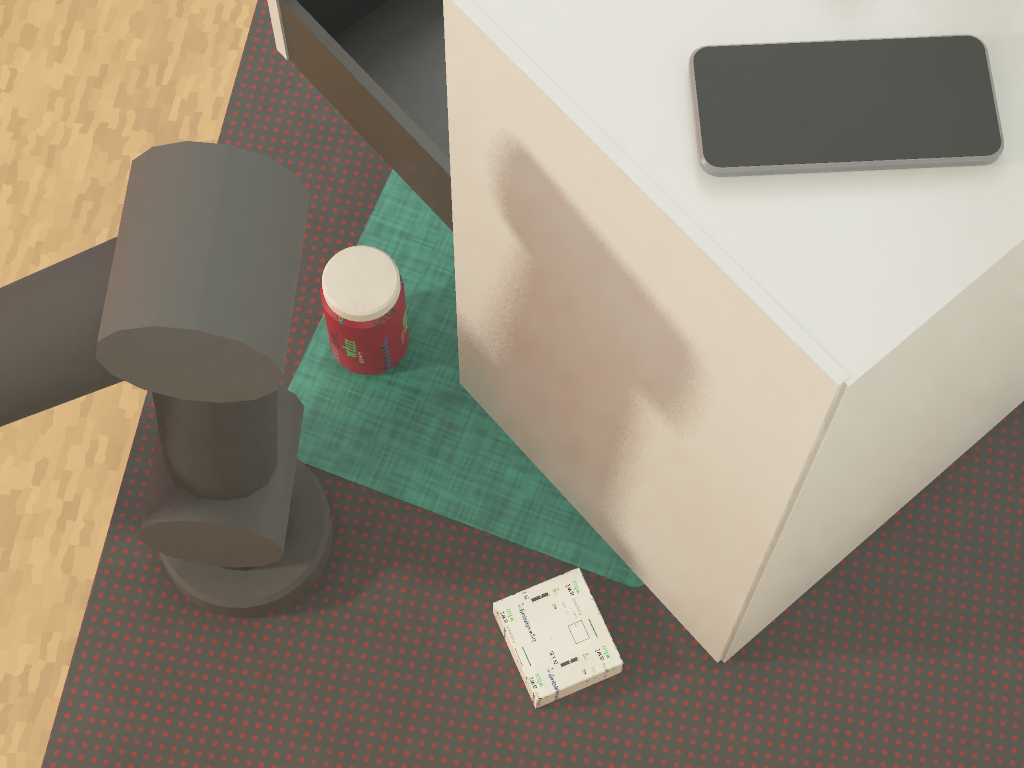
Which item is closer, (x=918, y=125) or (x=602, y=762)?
(x=918, y=125)

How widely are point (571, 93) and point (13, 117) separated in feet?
4.895

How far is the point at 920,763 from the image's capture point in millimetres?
1398

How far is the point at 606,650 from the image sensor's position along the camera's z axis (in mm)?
1401

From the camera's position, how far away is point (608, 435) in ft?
4.199

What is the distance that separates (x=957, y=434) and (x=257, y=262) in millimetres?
605

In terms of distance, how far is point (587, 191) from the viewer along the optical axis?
3.369ft

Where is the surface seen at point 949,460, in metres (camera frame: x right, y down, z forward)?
(0.340, 0.060, 1.461)

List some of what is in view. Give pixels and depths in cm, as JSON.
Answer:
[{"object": "box", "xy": [557, 637], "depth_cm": 140.4}]

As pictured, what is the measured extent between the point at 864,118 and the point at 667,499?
37.1 centimetres

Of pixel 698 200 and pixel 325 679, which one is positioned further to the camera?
pixel 325 679

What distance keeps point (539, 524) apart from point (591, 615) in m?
0.093

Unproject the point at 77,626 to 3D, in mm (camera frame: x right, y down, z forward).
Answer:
(-479, 267, 2070)

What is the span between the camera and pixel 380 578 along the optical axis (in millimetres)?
1450

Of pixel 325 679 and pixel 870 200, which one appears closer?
pixel 870 200

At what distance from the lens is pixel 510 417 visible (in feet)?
4.772

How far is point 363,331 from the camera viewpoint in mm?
1429

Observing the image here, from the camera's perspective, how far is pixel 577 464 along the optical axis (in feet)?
4.551
